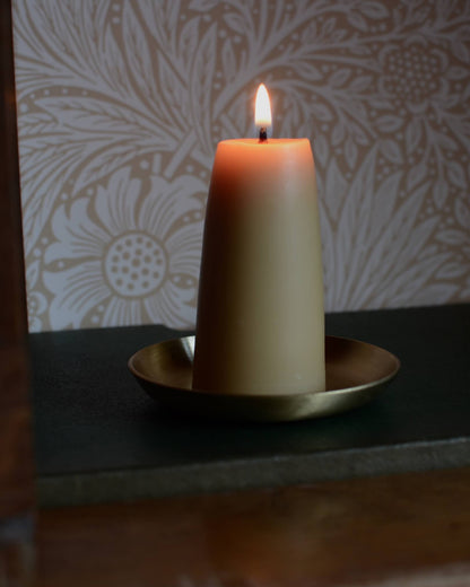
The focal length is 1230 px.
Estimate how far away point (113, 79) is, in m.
0.946
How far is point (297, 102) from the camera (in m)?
0.991
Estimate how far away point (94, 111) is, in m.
0.948
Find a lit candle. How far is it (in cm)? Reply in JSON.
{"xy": [261, 271], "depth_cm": 67.3}
